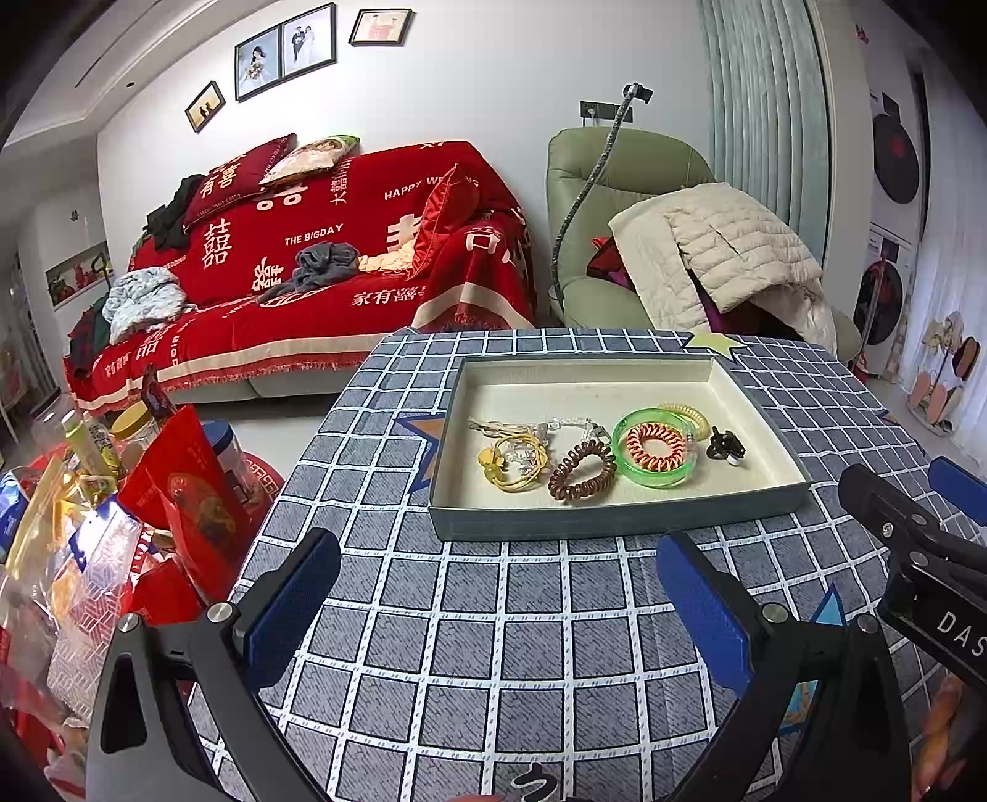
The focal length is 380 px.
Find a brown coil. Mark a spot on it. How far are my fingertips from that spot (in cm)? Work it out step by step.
Where the fingertips would meet: pixel (497, 521), depth ~ 13.1 cm
Brown coil: pixel (594, 485), depth ~ 26.6 cm
Forward = object depth - fingertip depth = 26.6 - 13.1 = 13.5 cm
Right of the fingertips ~ 7.0 cm
Down from the fingertips ~ 1.1 cm
Total distance = sqrt(forward**2 + right**2 + down**2) = sqrt(13.5**2 + 7.0**2 + 1.1**2) = 15.2 cm
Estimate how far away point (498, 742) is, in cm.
14.1
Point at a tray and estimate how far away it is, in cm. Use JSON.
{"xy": [601, 388], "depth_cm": 39.7}
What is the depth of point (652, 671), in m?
0.165
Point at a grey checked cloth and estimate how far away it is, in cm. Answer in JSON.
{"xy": [447, 667], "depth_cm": 17.9}
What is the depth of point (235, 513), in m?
0.468
